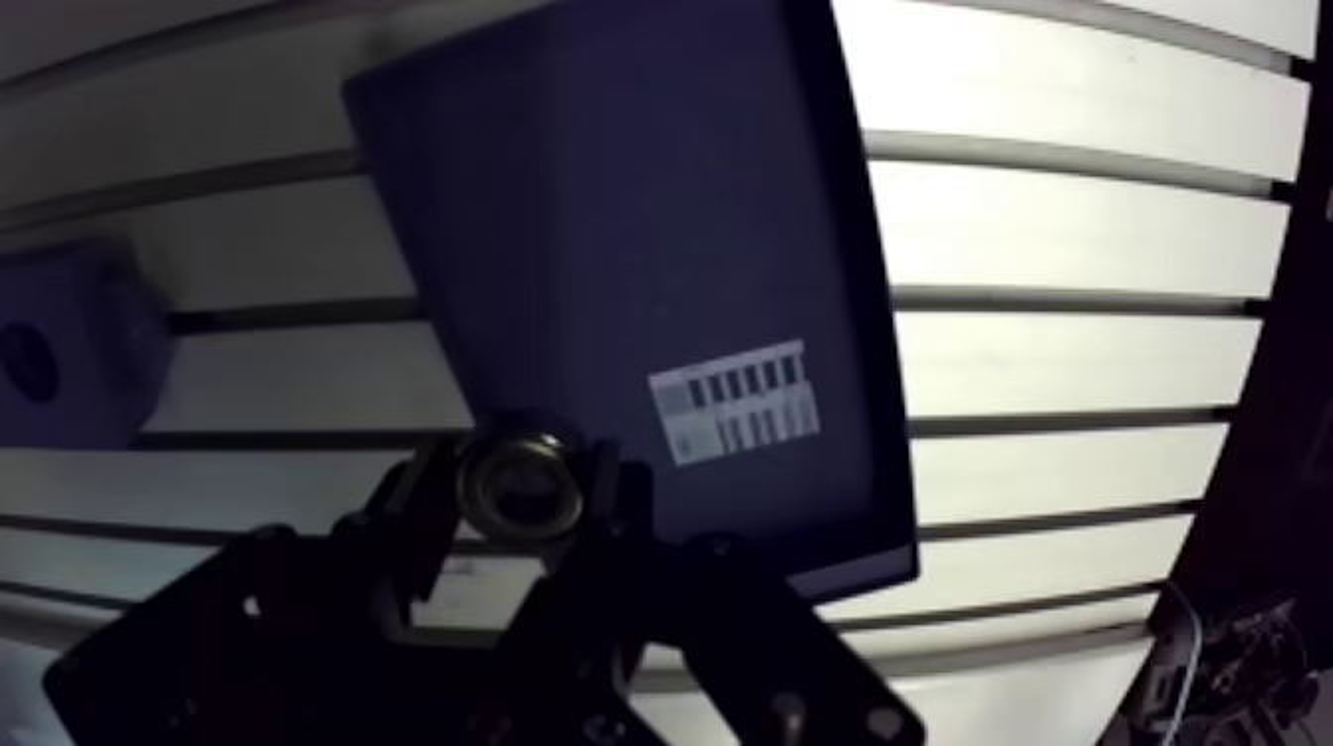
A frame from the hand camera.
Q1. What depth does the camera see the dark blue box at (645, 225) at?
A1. 218 millimeters

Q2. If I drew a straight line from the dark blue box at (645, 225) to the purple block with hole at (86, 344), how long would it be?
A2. 199 millimeters

